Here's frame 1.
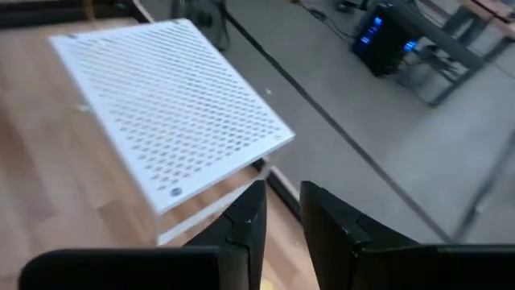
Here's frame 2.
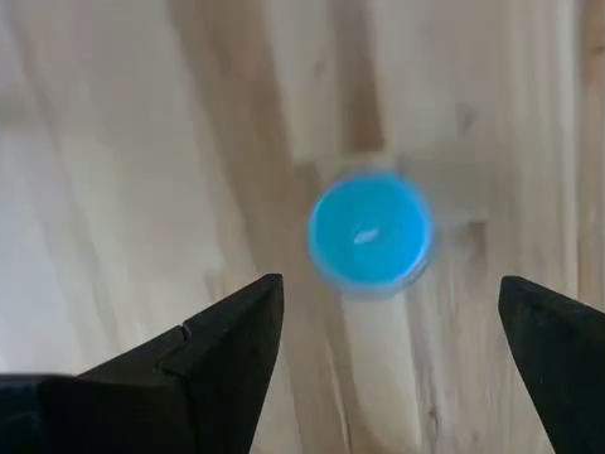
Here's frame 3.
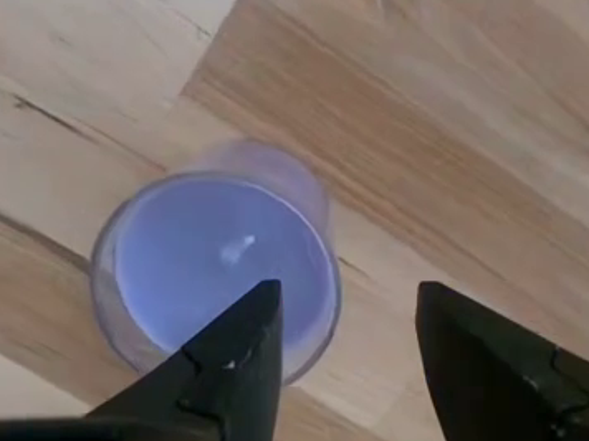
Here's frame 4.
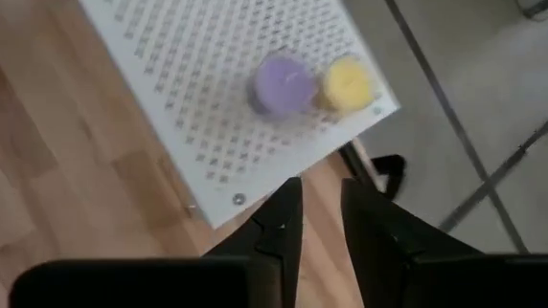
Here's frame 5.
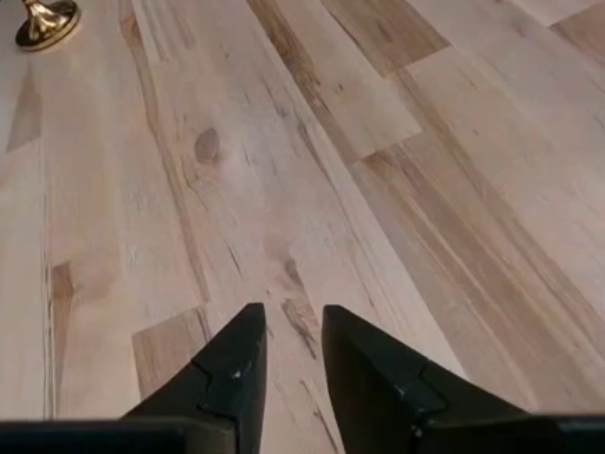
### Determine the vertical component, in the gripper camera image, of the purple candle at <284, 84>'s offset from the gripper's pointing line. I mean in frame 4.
0.8cm up

